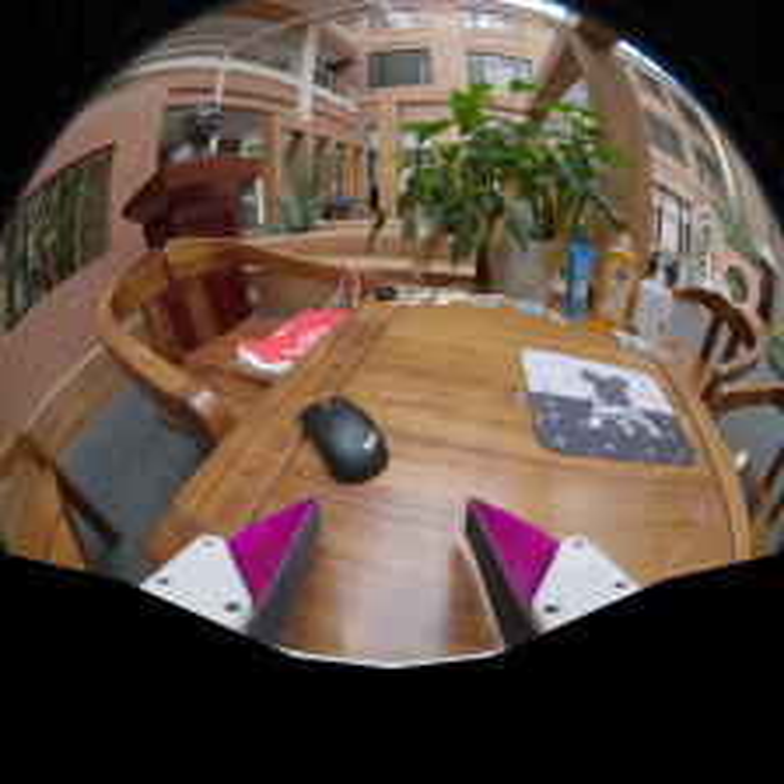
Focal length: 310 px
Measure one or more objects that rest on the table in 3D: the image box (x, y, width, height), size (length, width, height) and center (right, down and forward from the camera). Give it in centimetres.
1. black computer mouse: [301, 396, 87, 87], [8.6, 5.1, 2.6], [-4.3, 4.2, 26.3] cm

